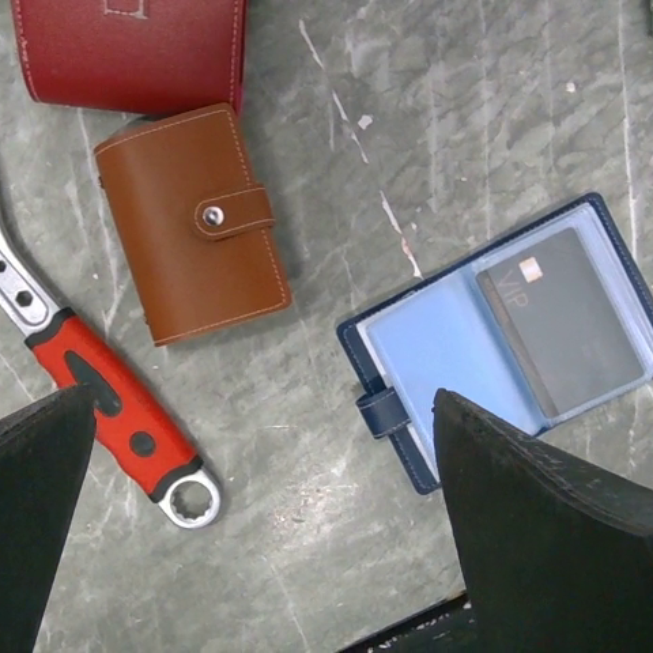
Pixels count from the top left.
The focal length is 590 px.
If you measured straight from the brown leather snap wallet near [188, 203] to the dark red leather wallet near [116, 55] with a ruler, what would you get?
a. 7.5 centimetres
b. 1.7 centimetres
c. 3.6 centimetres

a

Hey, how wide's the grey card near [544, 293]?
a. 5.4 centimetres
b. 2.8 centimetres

a

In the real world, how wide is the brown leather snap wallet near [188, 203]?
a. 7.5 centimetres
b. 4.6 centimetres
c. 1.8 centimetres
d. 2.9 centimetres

a

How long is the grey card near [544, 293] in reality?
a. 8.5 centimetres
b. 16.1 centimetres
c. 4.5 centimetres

a

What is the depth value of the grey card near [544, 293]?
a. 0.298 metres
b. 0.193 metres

a

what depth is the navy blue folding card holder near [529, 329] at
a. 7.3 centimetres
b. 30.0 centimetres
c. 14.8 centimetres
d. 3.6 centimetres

b

